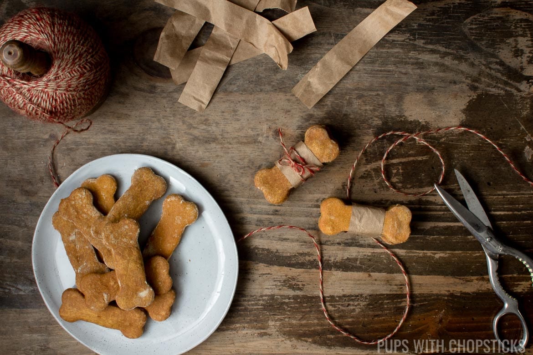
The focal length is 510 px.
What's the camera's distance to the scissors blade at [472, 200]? 50.9 cm.
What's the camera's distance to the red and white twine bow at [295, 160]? 49.3 cm.
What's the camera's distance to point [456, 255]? 51.9 cm.
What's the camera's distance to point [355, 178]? 51.7 cm.
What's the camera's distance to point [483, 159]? 51.7 cm.
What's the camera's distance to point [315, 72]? 50.8 cm.
